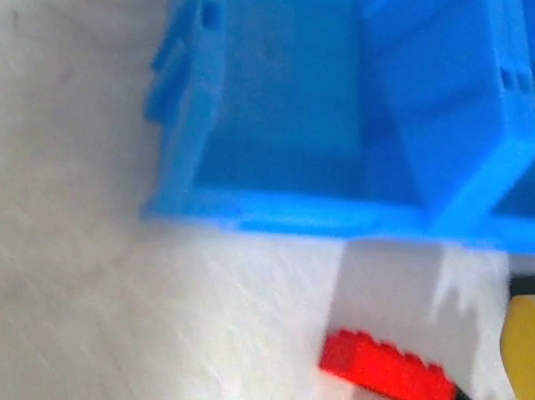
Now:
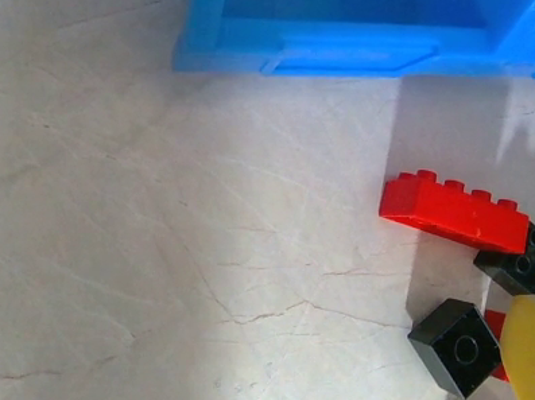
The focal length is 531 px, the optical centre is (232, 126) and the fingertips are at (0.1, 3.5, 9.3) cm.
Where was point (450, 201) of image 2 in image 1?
[384, 362]
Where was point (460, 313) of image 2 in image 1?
out of view
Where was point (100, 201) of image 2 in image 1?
[54, 339]
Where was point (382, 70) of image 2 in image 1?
[330, 235]
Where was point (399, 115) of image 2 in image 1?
[343, 269]
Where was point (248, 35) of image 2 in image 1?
[214, 200]
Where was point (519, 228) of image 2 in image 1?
[446, 393]
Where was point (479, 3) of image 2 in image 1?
[416, 184]
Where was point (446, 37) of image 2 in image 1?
[387, 214]
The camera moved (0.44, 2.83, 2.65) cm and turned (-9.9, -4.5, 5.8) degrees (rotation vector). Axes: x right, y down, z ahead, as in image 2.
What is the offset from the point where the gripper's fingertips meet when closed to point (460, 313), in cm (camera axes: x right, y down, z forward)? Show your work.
Same point in image 1: out of view, so can't triangulate
Depth by eye ≈ 25.1 cm
Right of the camera = (x - centre x) * depth / focal length = (460 - 232) * 25.1 / 531 = 10.8 cm
Down from the camera = (y - centre y) * depth / focal length = (313 - 126) * 25.1 / 531 = 8.8 cm
Offset = (right, down, depth) - fingertips = (10.8, 8.8, 25.1) - (0.1, 3.5, 9.3) = (10.7, 5.3, 15.8) cm
Between the fingers? no
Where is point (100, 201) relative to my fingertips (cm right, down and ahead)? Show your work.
Same point in image 1: (54, 339)
Lens distortion: small
Without the rotation = (54, 339) rotated by (9.9, 4.5, -5.8) degrees = (124, 249)
Shift in y = 249 - 201 = 48 px
Pixels from centre = 249 - 126 = 123 px
Depth = (focal length * move down - pixels from centre * move ahead) / shift = (531 * 2.83 - 123 * 2.65) / 48 = (1502.73 - 325.95) / 48 = 1176.78 / 48 = 24.5 cm
Right of the camera = (x - centre x) * depth / focal length = (100 - 232) * 24.5 / 531 = -6.1 cm
Down from the camera = (y - centre y) * depth / focal length = (201 - 126) * 24.5 / 531 = 3.5 cm
Offset = (right, down, depth) - fingertips = (-6.1, 3.5, 24.5) - (0.1, 3.5, 9.3) = (-6.2, 0.0, 15.2) cm
Between the fingers? no
